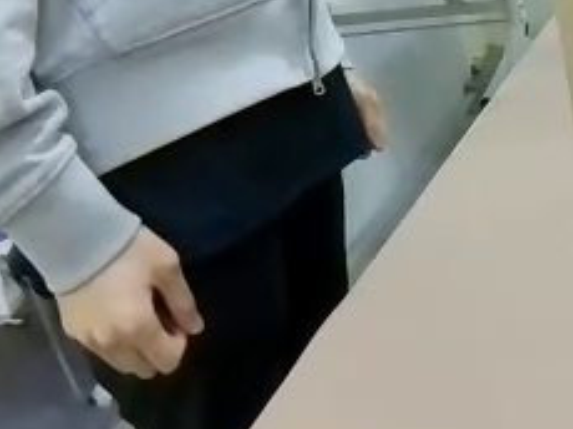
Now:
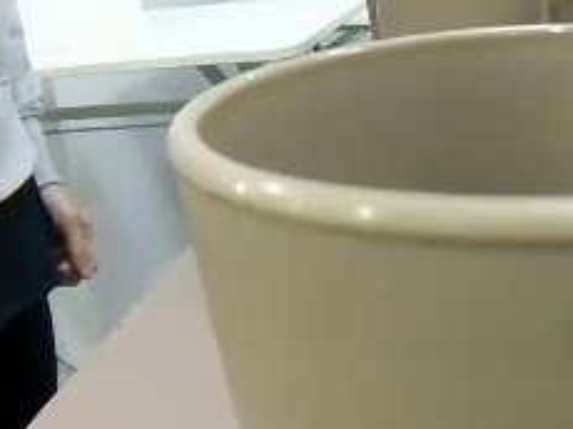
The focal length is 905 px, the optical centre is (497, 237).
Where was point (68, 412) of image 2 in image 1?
[440, 212]
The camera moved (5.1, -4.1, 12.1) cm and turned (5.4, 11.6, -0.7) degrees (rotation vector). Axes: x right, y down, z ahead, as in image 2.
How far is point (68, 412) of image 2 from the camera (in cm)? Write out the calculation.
Match in image 1: (440, 212)
Lens distortion: too large to triangulate
Depth ≈ 33.7 cm
